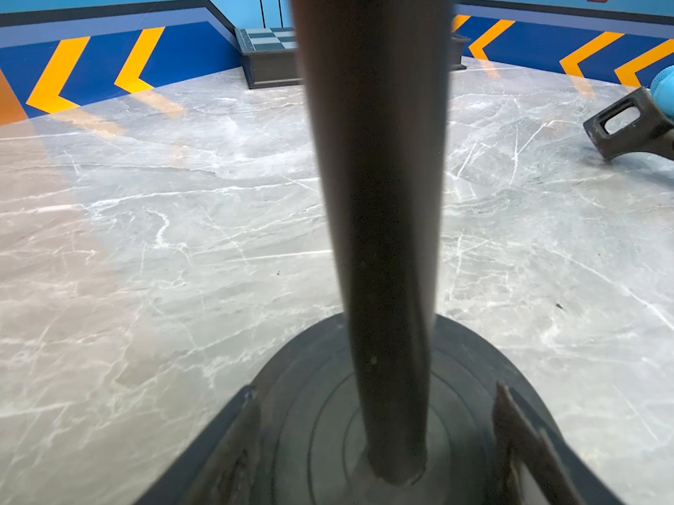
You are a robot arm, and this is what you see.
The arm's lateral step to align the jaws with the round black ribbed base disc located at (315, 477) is 18 millimeters to the left.
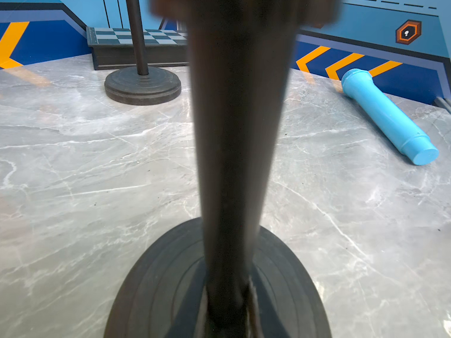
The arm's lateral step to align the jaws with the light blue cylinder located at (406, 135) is 227 millimeters to the right.
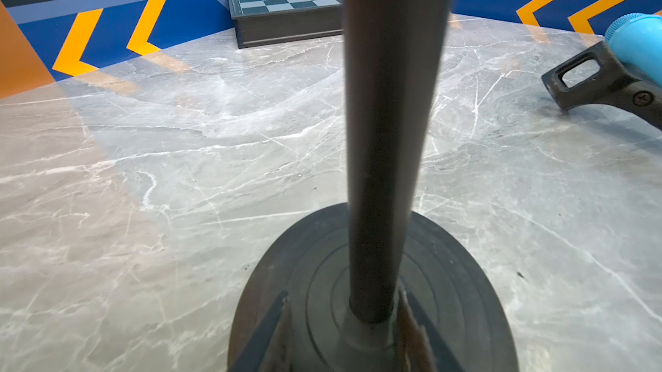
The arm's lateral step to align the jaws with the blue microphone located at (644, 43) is 318 millimeters to the right.
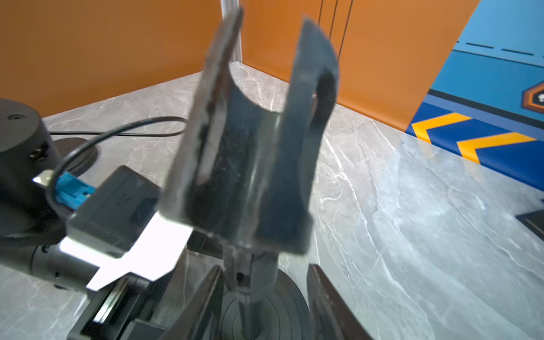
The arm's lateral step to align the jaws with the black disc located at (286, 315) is 18 millimeters to the right.
